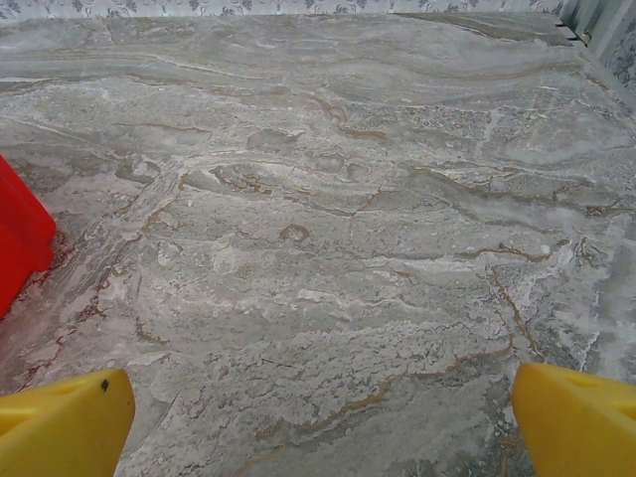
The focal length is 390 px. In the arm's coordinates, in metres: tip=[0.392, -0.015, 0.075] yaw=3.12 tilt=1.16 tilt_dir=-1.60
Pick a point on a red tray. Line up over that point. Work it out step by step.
Red tray: at (27, 228)
Spot straight below the gripper: (323, 445)
Error right in the picture ≈ -0.127 m
Error up in the picture ≈ 0.080 m
Picture right, in the arm's axes = (cos(yaw), sin(yaw)) = (cos(3.12), sin(3.12)) = (-1.000, 0.022)
Picture up, in the arm's axes = (-sin(yaw), cos(yaw)) = (-0.022, -1.000)
Move = error right × picture right + error up × picture up = -0.127 × (-1.000, 0.022) + 0.080 × (-0.022, -1.000) = (0.125, -0.083) m
Goal = tip + move = (0.392, -0.015) + (0.125, -0.083) = (0.517, -0.098) m
Length of the move = √(0.125² + (-0.083)²) = 0.150 m
Lined up to begin with (within 0.02 m)? 0.150 ≥ 0.02, so no
